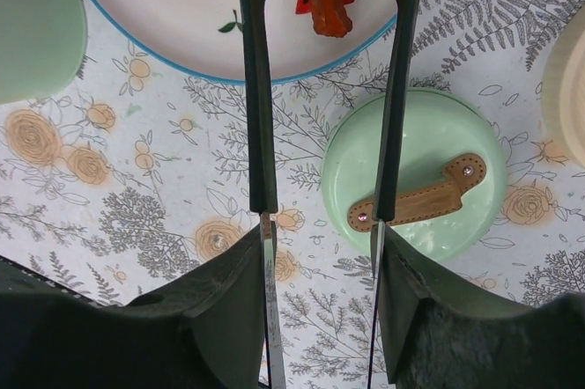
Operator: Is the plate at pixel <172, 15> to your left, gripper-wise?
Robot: Yes.
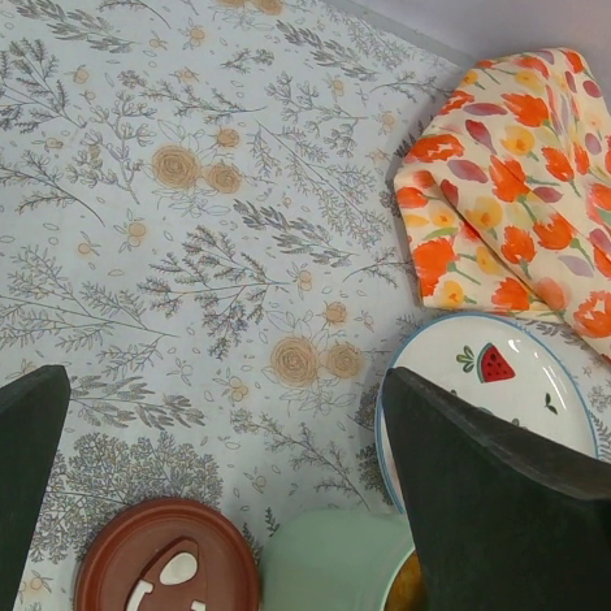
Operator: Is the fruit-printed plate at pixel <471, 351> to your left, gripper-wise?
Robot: No.
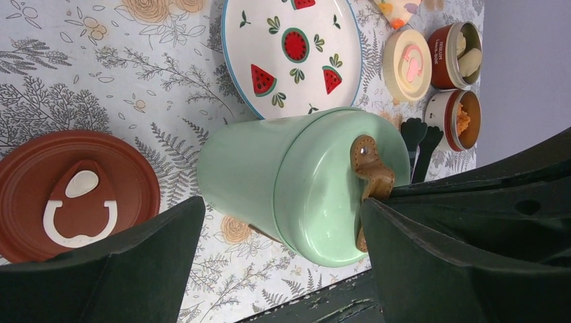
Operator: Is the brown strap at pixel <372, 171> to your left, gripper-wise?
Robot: No.
